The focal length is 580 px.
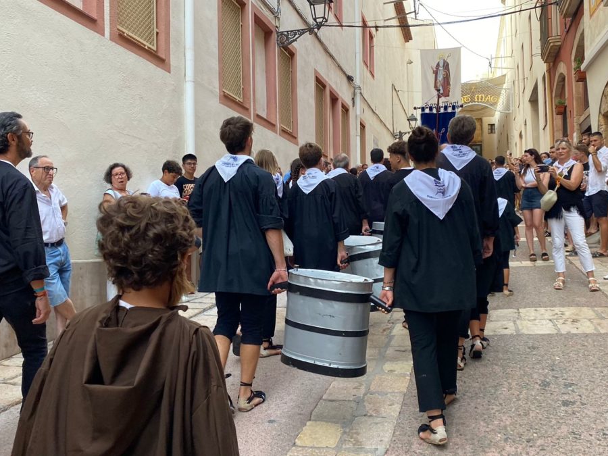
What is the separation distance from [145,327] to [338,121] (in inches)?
660

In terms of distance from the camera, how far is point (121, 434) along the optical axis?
4.69 ft

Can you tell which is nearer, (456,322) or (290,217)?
(456,322)

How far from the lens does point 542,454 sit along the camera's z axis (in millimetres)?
3056

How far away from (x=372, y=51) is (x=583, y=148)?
1623 centimetres

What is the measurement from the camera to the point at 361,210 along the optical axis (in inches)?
264

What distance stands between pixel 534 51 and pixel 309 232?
21.8 meters

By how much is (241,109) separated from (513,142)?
95.4 feet

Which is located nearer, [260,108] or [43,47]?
[43,47]

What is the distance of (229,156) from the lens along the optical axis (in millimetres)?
3976

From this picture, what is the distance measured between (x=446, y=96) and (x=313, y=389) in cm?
1978

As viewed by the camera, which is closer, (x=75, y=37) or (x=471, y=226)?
(x=471, y=226)

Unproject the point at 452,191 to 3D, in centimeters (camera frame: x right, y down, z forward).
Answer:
(90, -22, 349)

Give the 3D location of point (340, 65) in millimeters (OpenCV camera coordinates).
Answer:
(1120, -5037, 17852)

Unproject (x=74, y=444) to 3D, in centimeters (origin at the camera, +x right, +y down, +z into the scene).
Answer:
(-57, 54, 144)

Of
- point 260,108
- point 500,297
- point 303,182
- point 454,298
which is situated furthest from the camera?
point 260,108

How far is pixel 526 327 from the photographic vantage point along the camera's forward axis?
5.63 m

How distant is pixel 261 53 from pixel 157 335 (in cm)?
1091

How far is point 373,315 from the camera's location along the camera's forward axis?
678cm

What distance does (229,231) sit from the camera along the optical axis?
388cm

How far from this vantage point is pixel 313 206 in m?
5.28

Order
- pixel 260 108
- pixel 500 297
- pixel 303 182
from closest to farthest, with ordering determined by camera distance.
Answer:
1. pixel 303 182
2. pixel 500 297
3. pixel 260 108

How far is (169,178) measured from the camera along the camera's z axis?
289 inches
